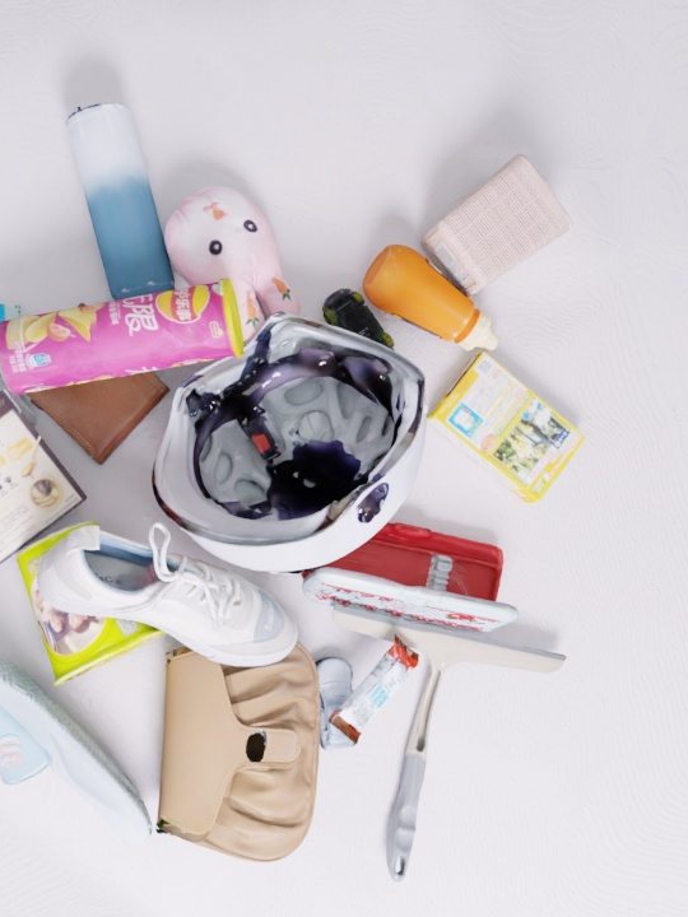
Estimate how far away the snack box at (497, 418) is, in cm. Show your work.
Opposite edges: (455, 383), (560, 473)
Physical size ≈ 13.9 cm
Apparent size = √((560 - 455)² + (473 - 383)²) = 138 px
Focal length ≈ 1170 px
Distance = focal length · physical size / apparent size = 1170 · 13.9 / 138 = 117.8 cm
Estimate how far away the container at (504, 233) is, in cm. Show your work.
Opposite edges: (445, 273), (548, 185)
Physical size ≈ 13.5 cm
Apparent size = √((548 - 445)² + (273 - 185)²) = 135 px
Distance = focal length · physical size / apparent size = 1170 · 13.5 / 135 = 117.0 cm
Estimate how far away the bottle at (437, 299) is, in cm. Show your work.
Opposite edges: (363, 279), (499, 342)
Physical size ≈ 14.8 cm
Apparent size = √((499 - 363)² + (342 - 279)²) = 150 px
Distance = focal length · physical size / apparent size = 1170 · 14.8 / 150 = 115.4 cm
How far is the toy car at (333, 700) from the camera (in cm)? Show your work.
Opposite edges: (333, 656), (338, 749)
Physical size ≈ 8.9 cm
Apparent size = √((338 - 333)² + (749 - 656)²) = 93 px
Distance = focal length · physical size / apparent size = 1170 · 8.9 / 93 = 112.0 cm
